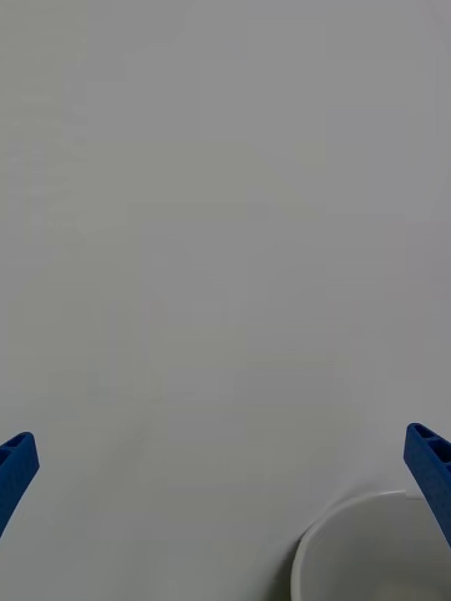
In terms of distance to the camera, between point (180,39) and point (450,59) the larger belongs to point (450,59).
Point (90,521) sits 22.8 centimetres from the camera.
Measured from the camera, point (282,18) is 25.5 centimetres away.
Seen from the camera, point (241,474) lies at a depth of 30.0 centimetres.
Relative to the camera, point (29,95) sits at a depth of 18.0 centimetres.
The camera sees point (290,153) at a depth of 27.9 centimetres.
